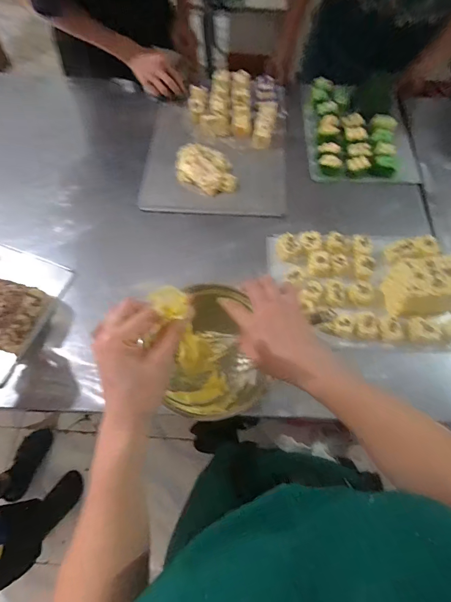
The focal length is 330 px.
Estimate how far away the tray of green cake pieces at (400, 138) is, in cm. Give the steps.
Opposite edges: (304, 135), (408, 135)
Real size ~ 26.3 cm
Apparent size = 408 - 304 = 104 px
Distance = focal length * real size / apparent size = 330 * 26.3 / 104 = 83.5 cm
